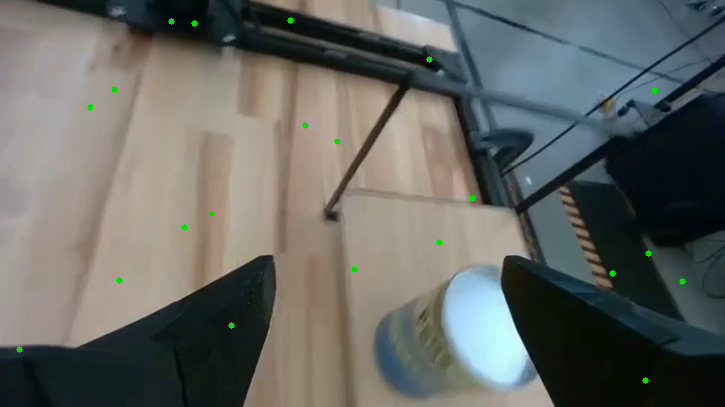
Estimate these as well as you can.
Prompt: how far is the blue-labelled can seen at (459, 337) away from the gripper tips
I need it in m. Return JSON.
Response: {"value_m": 0.102}

